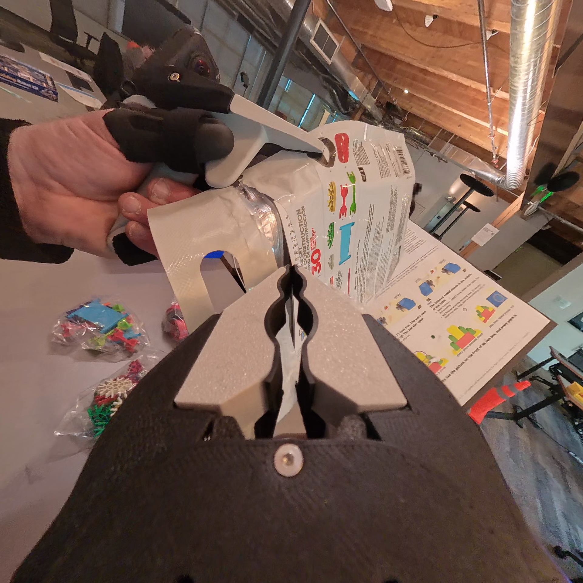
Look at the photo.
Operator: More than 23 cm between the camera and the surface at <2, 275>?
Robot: yep
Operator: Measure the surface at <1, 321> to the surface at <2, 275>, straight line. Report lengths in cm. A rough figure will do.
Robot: 10 cm
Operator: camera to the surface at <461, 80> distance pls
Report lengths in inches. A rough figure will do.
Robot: 143 in
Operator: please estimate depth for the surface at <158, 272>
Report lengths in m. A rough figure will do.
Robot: 0.57 m
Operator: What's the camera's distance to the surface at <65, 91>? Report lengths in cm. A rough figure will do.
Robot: 156 cm
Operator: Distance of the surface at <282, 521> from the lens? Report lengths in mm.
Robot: 42 mm
